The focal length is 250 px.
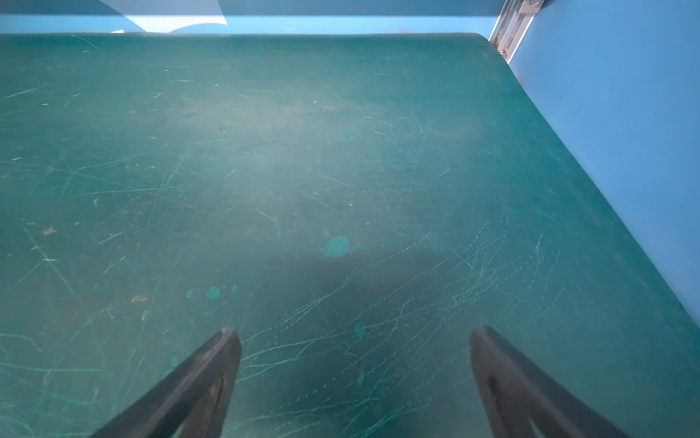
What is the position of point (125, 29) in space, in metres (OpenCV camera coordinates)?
(-0.321, -0.238, 0.350)

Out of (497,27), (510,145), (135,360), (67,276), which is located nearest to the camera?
(135,360)

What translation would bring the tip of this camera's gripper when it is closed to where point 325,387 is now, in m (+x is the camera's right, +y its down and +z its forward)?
(-0.015, 0.046, 0.047)

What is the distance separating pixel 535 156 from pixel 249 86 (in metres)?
0.323

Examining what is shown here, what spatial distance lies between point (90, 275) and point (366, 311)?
189 mm

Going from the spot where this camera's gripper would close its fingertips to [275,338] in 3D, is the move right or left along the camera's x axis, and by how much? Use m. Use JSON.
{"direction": "left", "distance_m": 0.047}

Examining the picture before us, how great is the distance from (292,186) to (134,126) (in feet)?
0.584

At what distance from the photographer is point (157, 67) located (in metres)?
0.302

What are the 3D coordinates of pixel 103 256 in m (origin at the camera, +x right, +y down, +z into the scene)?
(-0.175, 0.032, 0.175)

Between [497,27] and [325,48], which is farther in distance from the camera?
[497,27]

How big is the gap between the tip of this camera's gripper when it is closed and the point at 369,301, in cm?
7.5

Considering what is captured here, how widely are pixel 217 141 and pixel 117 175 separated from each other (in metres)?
0.084

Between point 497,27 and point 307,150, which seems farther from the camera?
point 497,27

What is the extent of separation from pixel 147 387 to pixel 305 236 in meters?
0.121

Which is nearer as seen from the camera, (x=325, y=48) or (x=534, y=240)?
(x=534, y=240)

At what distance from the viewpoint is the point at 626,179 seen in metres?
0.243

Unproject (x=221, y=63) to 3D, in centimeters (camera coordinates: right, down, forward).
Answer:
(-16.4, -17.2, 31.3)

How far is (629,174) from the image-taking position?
0.792 feet

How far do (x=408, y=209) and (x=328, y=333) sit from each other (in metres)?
0.111

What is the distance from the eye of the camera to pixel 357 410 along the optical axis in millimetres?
137

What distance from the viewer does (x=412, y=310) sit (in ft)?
0.548

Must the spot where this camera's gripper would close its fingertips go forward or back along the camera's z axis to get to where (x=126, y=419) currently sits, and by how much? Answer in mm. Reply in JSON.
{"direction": "back", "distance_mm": 37}

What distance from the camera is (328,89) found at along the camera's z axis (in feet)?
0.966

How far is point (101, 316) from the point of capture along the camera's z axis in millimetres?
154

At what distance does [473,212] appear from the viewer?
0.694ft

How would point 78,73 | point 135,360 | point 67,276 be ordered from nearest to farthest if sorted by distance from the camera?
point 135,360, point 67,276, point 78,73

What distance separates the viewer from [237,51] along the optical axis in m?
0.330
